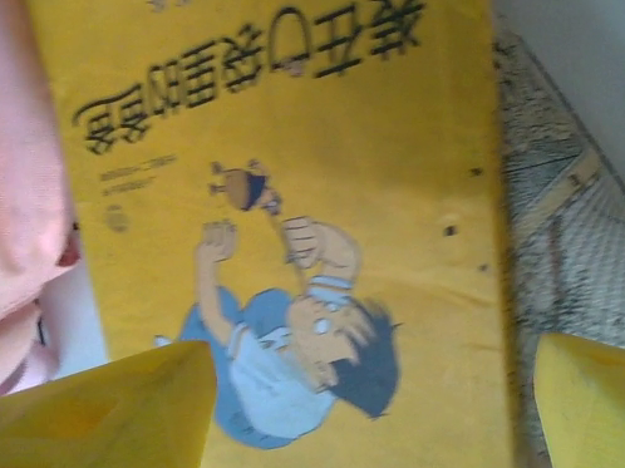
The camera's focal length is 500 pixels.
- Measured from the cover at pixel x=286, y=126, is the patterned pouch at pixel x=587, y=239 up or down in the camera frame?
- Down
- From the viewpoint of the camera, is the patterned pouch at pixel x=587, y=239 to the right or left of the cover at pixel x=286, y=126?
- Right
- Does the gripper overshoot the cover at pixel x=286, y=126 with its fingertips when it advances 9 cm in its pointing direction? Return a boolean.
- True
